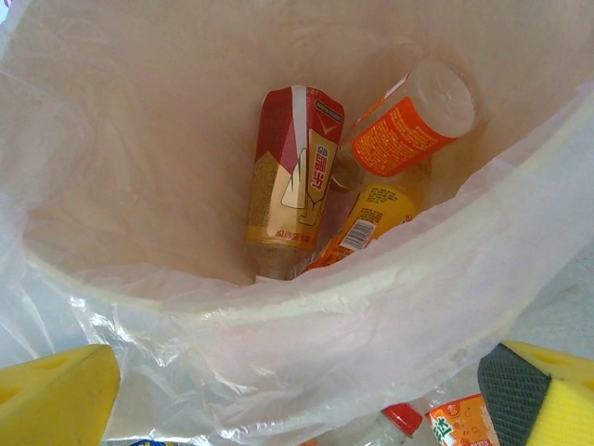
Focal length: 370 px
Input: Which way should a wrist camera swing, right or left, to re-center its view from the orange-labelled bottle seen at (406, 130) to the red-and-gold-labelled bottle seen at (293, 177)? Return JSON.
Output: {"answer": "left"}
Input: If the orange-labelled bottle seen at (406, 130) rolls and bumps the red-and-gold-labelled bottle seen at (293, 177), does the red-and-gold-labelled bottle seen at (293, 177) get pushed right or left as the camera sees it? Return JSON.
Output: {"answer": "left"}
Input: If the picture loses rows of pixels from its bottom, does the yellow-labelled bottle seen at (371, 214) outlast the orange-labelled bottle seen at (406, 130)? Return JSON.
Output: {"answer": "no"}
